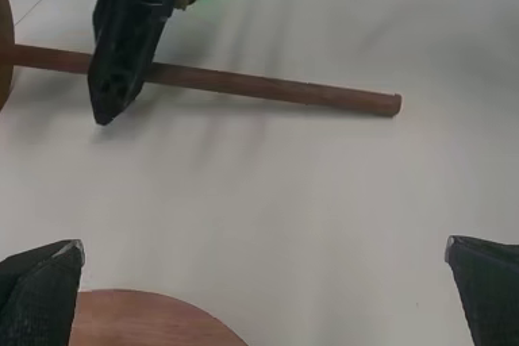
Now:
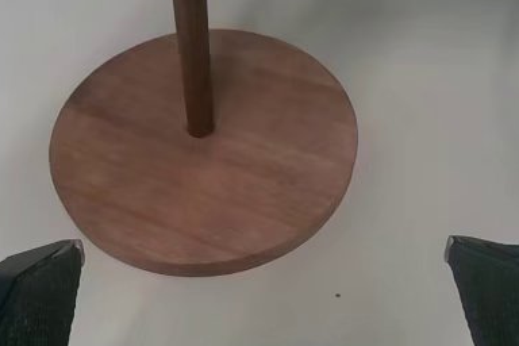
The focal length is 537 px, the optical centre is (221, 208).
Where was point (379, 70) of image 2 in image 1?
[285, 307]
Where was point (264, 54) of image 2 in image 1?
[141, 319]
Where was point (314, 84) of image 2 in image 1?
out of view
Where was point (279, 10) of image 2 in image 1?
[149, 239]
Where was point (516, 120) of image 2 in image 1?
out of view
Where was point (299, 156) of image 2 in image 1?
out of view
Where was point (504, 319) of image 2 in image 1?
on the gripper
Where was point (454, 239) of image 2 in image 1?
on the gripper
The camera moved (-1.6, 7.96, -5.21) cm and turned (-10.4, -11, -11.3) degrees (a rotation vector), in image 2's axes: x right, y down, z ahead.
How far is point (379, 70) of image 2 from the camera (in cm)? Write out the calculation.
In image 1: (285, 307)
Lens distortion: small
With the camera's turn undone = (285, 307) rotated by (10.4, 11, 11.3) degrees = (379, 232)
Disparity in y = 232 - 70 = 162 px
Pixels from centre = 232 - 208 = 24 px
Depth = (focal length * move down - pixels from centre * move ahead) / disparity = (537 * 7.96 - 24 * (-5.21)) / 162 = (4274.52 - (-125.04)) / 162 = 4399.56 / 162 = 27.2 cm
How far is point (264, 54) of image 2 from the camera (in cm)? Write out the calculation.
In image 1: (141, 319)
Lens distortion: small
With the camera's turn undone = (141, 319) rotated by (10.4, 11, 11.3) degrees = (235, 212)
Disparity in y = 212 - 54 = 158 px
Pixels from centre = 212 - 208 = 4 px
Depth = (focal length * move down - pixels from centre * move ahead) / disparity = (537 * 7.96 - 4 * (-5.21)) / 158 = (4274.52 - (-20.84)) / 158 = 4295.36 / 158 = 27.2 cm
